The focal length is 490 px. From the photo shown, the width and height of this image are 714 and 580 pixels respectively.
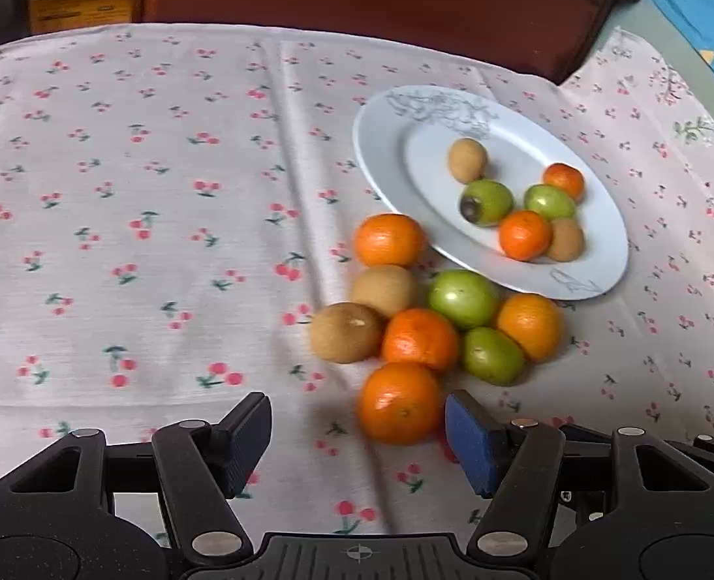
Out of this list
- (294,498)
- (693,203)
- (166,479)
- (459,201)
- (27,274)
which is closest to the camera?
(166,479)

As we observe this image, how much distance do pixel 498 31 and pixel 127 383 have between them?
43.8cm

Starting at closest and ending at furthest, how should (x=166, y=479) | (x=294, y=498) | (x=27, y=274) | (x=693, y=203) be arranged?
(x=166, y=479), (x=294, y=498), (x=27, y=274), (x=693, y=203)

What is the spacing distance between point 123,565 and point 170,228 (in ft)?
0.64

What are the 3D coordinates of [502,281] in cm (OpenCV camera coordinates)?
(7.4, -0.4, 24.2)

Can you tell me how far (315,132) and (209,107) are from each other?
73 millimetres

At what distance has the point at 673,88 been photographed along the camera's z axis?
351mm

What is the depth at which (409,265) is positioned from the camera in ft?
0.75

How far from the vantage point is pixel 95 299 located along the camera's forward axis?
0.624 ft

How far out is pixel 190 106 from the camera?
28.9cm

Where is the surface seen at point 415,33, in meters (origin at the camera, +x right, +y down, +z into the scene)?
(0.054, -0.237, 0.403)

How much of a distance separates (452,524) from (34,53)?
1.360 feet

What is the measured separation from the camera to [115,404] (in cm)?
16.6

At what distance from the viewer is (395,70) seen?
382 mm

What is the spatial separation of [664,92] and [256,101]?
1.193 feet

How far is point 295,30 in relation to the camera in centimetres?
37.1

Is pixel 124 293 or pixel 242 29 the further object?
pixel 242 29

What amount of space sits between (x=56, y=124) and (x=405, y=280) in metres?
0.23

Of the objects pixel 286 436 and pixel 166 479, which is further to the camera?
pixel 286 436

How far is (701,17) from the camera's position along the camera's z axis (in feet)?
1.01

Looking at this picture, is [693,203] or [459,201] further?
[693,203]

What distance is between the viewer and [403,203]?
0.850 ft

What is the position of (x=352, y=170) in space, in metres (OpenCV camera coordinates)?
(-0.003, -0.072, 0.286)
